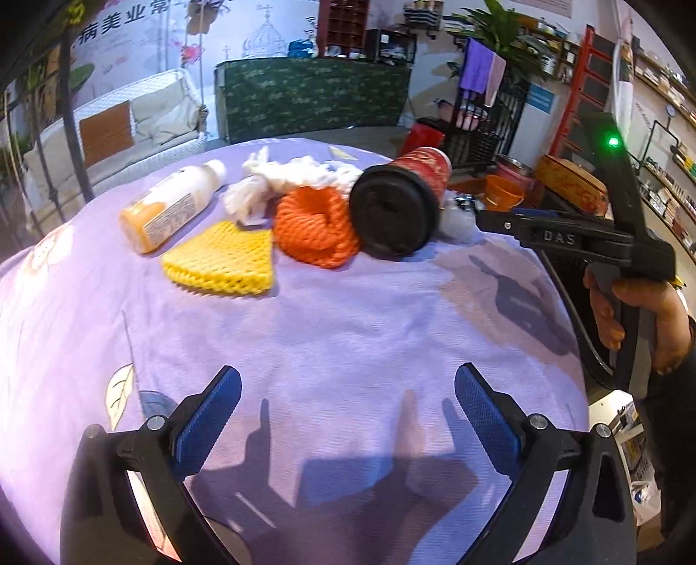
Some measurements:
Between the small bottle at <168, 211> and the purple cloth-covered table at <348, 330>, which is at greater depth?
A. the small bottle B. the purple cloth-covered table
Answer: A. the small bottle
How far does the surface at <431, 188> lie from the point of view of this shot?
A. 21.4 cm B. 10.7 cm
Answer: A. 21.4 cm
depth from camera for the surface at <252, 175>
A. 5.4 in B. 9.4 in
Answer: B. 9.4 in
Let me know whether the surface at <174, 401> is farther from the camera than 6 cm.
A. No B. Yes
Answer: B. Yes
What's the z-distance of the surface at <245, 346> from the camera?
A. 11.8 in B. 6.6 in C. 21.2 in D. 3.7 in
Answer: B. 6.6 in
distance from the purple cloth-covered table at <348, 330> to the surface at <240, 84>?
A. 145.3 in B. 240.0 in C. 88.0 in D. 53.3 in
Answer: C. 88.0 in
